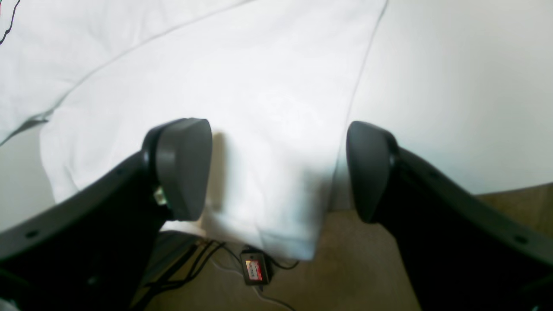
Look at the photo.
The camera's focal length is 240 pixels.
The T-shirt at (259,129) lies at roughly 5.4 inches from the camera.
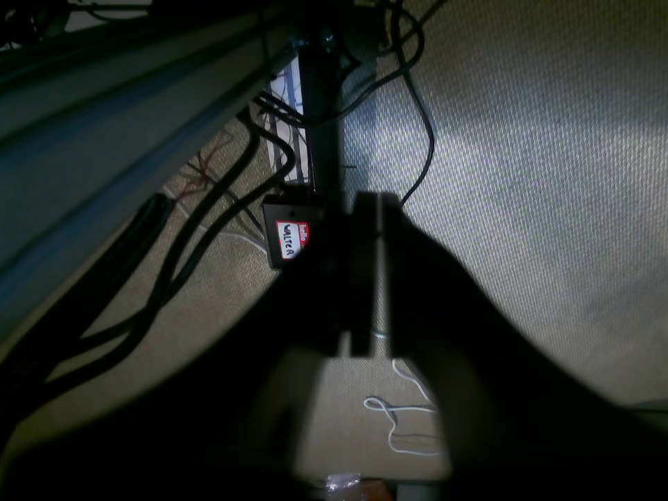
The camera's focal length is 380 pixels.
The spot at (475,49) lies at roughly 22.4 inches from the camera.
